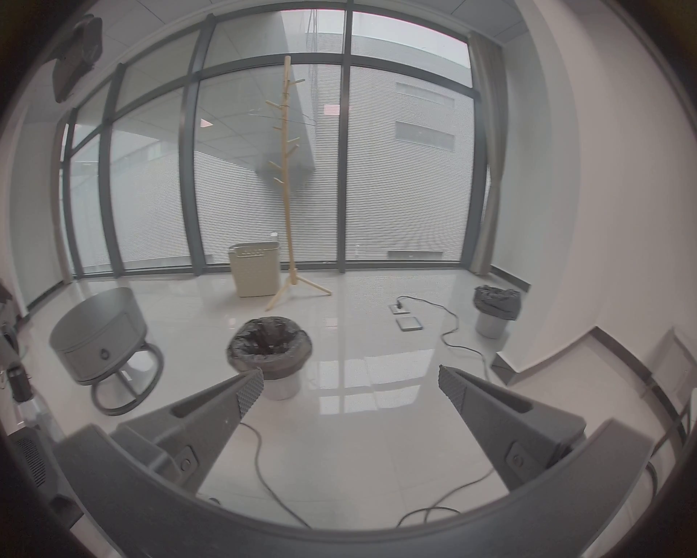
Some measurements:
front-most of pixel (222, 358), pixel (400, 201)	Pixel (222, 358)
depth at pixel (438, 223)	1.9 m
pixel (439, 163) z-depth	1.6 m
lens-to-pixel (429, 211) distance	1.8 m
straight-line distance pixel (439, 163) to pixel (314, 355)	2.0 m
